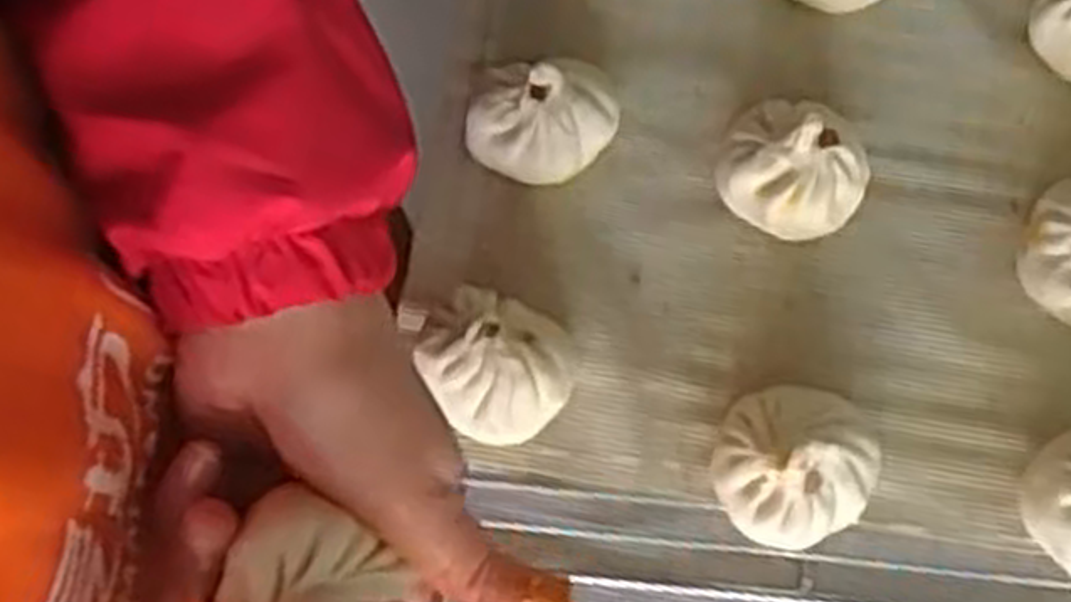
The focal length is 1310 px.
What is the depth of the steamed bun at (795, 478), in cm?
46.4
